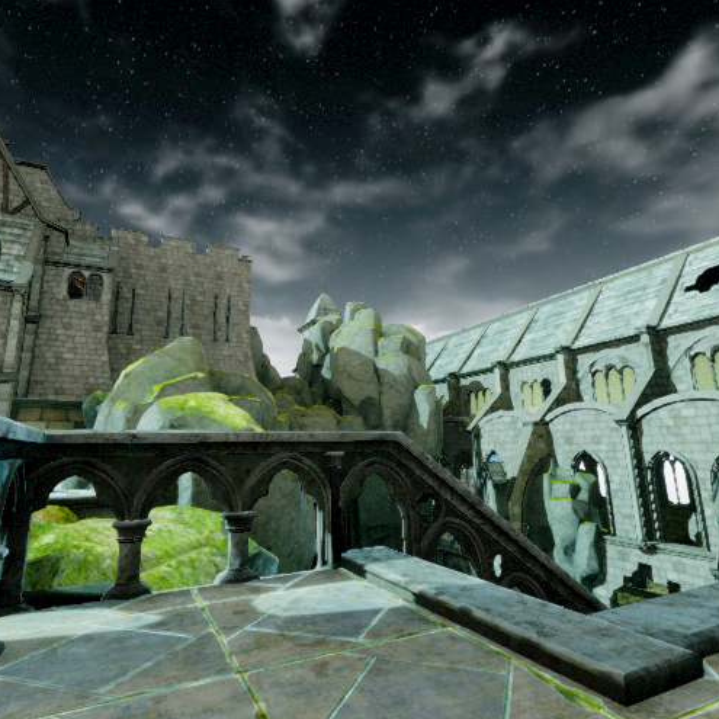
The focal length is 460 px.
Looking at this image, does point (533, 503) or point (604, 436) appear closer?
point (604, 436)

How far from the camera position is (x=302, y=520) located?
13682 millimetres

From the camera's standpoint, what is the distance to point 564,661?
7.51 ft

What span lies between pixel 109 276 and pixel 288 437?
28616 millimetres

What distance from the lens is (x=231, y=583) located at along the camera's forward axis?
387 cm

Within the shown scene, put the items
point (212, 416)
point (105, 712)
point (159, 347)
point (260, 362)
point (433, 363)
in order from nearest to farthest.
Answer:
point (105, 712), point (212, 416), point (159, 347), point (260, 362), point (433, 363)

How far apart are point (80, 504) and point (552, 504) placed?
25.0 metres

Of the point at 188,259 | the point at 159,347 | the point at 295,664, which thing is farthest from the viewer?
the point at 188,259

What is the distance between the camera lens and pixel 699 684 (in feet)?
7.26

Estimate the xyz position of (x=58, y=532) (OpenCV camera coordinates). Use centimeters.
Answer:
(-487, 279, 739)

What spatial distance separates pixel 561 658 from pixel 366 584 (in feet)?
5.93

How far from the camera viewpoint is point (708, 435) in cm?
2236

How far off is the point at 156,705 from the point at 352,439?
2.76 meters

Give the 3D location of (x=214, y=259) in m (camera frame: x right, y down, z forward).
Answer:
(-10.89, -7.46, 34.02)

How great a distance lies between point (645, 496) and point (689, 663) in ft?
86.7

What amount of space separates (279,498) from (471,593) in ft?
34.2

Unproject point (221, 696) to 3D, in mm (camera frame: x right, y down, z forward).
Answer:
(-623, 1509, 2099)

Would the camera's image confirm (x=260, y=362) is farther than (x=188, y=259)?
Yes

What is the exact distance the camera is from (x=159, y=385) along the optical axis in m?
20.4

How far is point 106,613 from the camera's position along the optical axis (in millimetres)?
3168

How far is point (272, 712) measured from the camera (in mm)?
1975

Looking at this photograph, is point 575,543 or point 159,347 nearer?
point 575,543

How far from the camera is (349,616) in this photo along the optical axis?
3.09 meters
